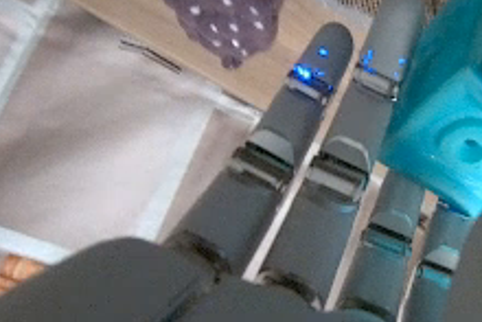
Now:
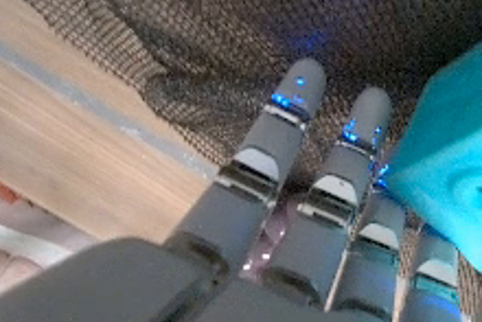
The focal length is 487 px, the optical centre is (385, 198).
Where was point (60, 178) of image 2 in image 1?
out of view
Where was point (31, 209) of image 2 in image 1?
out of view
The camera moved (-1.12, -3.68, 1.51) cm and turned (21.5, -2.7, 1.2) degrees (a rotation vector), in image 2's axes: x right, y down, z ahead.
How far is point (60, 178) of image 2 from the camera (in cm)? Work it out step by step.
Match in image 1: out of view, so can't triangulate
Estimated depth ≈ 43.6 cm
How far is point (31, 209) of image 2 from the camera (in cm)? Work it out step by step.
Match in image 1: out of view, so can't triangulate
Estimated depth ≈ 53.5 cm
